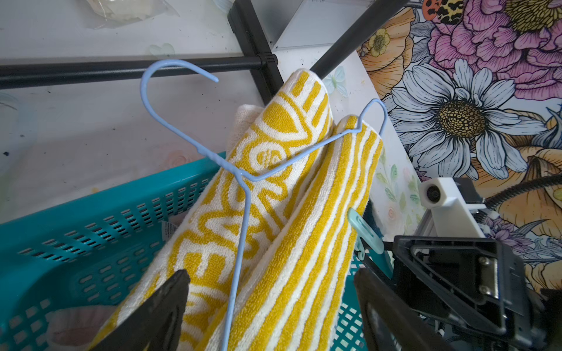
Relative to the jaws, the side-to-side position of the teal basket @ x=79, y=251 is 166 mm to the left.
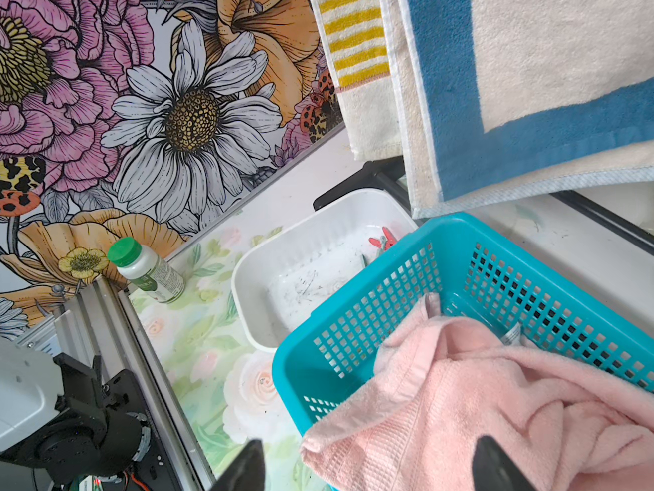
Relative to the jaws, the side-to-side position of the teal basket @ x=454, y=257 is 99 mm to the right.
